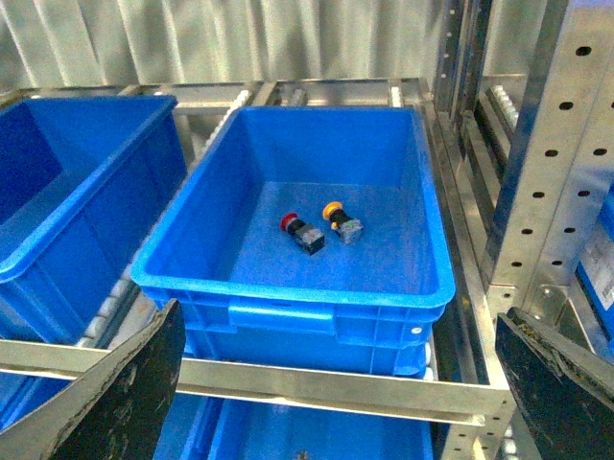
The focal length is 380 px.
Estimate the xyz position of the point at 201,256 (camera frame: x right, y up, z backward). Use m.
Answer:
(-0.152, -0.032, -0.550)

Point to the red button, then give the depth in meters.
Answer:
(293, 225), 0.657 meters

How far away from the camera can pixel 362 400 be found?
454 mm

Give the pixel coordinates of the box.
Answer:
(289, 288)

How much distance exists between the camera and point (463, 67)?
3.095 feet

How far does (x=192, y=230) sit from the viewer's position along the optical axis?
1.693 feet

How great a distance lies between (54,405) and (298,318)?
11.89 inches

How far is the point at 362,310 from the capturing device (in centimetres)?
35.9

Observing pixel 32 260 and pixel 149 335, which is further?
pixel 32 260

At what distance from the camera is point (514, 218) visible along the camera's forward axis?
1.293 ft

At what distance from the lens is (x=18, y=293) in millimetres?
440

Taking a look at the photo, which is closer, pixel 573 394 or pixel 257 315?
pixel 573 394

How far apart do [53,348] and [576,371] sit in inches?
23.09

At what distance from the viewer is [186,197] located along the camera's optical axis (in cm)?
50.0

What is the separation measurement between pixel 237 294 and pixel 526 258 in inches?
12.62

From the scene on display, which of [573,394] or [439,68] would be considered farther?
[439,68]

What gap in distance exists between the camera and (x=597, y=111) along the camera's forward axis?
312 mm

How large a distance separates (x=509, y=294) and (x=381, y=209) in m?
0.301

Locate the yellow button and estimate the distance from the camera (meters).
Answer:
(335,212), 0.680 meters

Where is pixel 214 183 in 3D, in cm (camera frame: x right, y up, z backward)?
(-14.5, 7.9, -59.3)
